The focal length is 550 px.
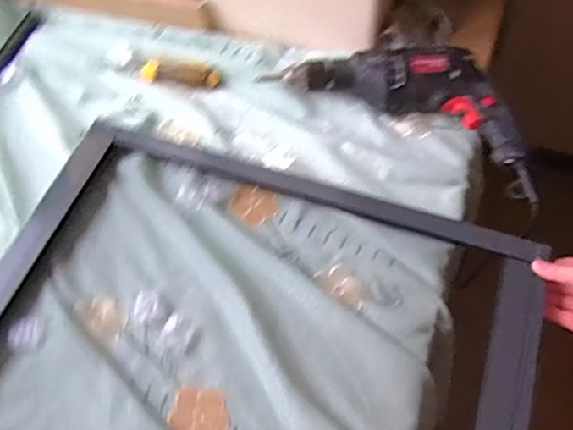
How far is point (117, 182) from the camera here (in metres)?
0.684

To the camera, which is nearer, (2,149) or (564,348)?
(564,348)

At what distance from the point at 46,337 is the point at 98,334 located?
0.183 feet

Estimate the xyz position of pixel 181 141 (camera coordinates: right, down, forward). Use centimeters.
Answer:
(-13.7, -9.5, 71.6)

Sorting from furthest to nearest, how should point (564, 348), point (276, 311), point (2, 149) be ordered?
point (2, 149), point (564, 348), point (276, 311)

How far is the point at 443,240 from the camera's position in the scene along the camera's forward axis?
63.1 centimetres

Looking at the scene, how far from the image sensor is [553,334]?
676mm

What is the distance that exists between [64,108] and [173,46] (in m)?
0.178

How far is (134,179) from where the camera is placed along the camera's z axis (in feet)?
2.246

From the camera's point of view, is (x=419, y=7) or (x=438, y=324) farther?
(x=419, y=7)

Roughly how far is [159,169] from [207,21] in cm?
25.4

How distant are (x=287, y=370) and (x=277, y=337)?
0.123 feet

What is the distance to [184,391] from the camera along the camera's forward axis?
22.16 inches

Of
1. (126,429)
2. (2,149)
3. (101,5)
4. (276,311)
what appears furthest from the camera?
(101,5)

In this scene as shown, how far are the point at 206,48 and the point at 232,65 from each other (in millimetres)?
52

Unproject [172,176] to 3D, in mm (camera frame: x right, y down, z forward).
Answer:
(-142, -48, 685)

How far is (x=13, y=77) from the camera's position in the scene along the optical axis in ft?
2.631

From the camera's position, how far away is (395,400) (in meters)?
0.542

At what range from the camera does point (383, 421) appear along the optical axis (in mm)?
534

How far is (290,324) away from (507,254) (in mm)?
254

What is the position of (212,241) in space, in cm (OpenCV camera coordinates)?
(-8.5, 3.1, 63.5)

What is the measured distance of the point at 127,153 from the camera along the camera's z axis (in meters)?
0.697

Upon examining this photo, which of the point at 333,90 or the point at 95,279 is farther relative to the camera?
the point at 333,90
